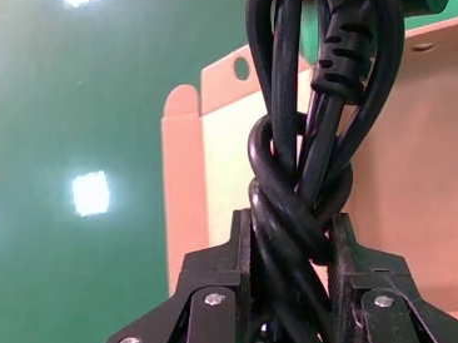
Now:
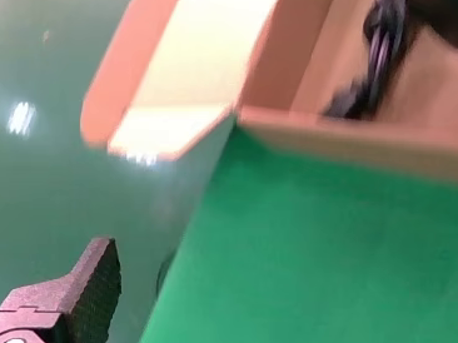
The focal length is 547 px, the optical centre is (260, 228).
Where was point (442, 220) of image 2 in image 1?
out of view
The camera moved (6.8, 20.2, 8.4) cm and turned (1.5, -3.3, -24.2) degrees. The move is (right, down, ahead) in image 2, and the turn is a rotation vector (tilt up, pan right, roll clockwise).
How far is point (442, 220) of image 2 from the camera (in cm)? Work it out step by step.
Same point in image 1: out of view, so can't triangulate
Depth by eye ≈ 32.8 cm
